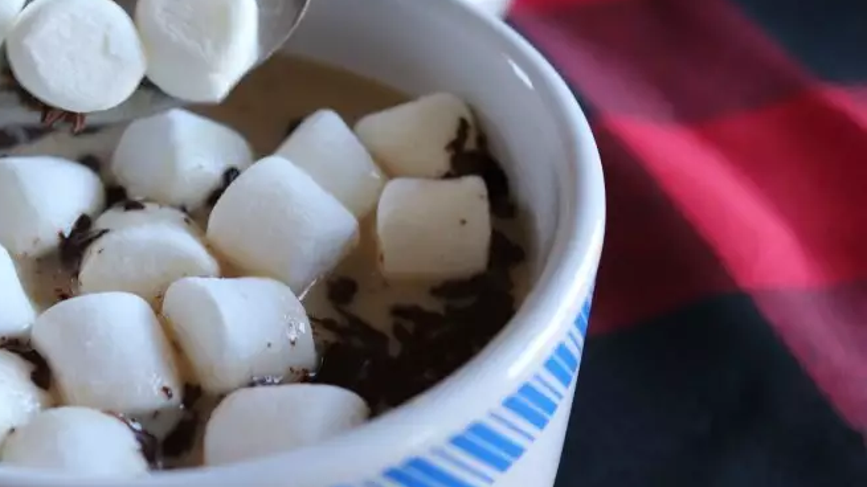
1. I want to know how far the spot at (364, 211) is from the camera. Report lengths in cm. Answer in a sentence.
It's about 20.7cm away.
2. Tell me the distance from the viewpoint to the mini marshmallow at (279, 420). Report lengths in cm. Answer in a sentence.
I'd estimate 17.0cm.
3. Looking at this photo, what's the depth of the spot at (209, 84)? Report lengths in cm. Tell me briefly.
Somewhere near 20.7cm.
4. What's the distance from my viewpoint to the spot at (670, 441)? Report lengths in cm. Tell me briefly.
Around 22.0cm.
